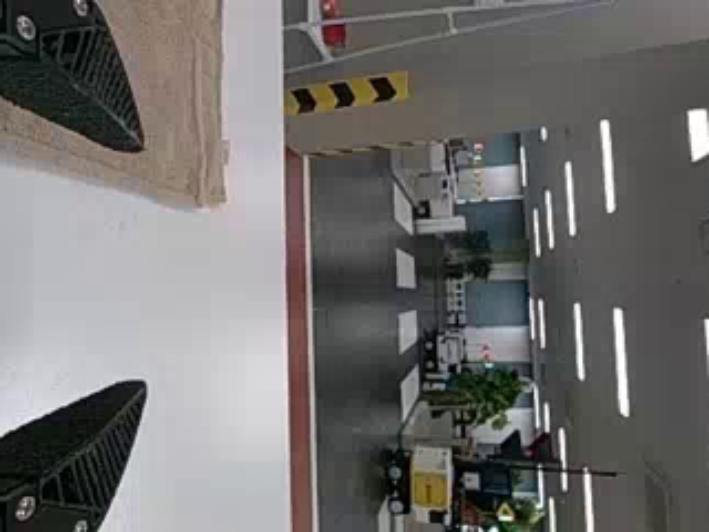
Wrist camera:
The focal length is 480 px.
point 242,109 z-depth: 0.5 meters
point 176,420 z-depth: 0.4 meters
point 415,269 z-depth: 8.9 meters
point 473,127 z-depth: 2.7 meters
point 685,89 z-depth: 2.3 meters
